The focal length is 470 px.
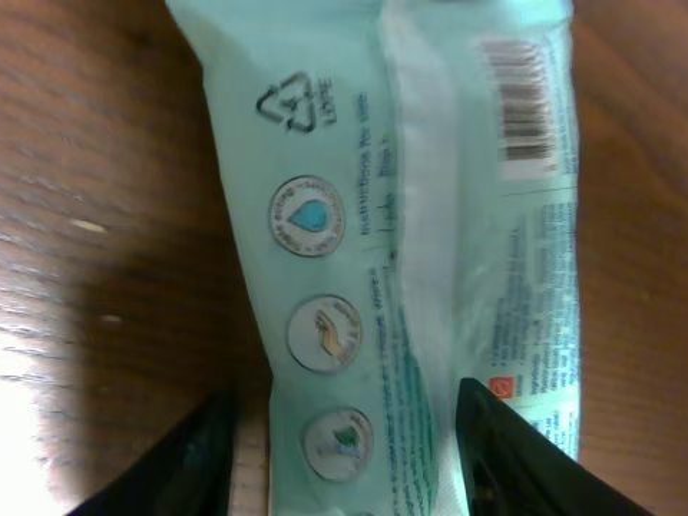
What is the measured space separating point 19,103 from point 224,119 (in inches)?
1.53

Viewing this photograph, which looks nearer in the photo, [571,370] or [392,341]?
[392,341]

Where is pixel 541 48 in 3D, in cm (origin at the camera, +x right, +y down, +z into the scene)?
(3.8, -4.0, 8.9)

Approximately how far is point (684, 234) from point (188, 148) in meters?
0.15

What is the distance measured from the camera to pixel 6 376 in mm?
83

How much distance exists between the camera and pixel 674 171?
143 millimetres

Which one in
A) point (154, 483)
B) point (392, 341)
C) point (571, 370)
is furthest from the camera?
point (571, 370)

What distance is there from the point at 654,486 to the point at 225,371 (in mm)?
151

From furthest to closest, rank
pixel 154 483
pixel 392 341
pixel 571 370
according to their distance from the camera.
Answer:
pixel 571 370, pixel 392 341, pixel 154 483

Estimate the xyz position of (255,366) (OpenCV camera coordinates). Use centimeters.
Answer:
(-1.9, 2.3, 10.0)

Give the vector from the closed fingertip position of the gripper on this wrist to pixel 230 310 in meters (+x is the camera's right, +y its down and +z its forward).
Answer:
(-0.021, -0.024, 0.002)

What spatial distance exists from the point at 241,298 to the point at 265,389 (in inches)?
0.83

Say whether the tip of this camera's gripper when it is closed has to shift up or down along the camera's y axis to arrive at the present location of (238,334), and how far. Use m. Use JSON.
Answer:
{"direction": "up", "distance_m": 0.018}

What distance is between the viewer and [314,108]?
0.230 feet

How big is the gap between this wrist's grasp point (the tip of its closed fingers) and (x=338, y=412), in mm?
19

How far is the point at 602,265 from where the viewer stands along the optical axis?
0.14 metres

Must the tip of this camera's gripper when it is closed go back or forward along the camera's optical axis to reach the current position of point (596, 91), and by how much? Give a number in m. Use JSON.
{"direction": "forward", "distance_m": 0.032}

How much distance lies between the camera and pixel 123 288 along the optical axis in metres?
0.09

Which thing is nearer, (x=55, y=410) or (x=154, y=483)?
(x=154, y=483)

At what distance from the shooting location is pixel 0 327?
0.267 feet

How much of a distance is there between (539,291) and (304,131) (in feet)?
0.18

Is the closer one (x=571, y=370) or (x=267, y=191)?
(x=267, y=191)

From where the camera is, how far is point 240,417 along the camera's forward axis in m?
0.10

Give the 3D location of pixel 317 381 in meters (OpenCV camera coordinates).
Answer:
(-0.004, 0.021, 0.077)

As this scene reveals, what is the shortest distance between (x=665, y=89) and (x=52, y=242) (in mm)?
164

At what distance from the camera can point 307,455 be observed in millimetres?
80

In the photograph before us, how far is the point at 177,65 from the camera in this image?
87mm
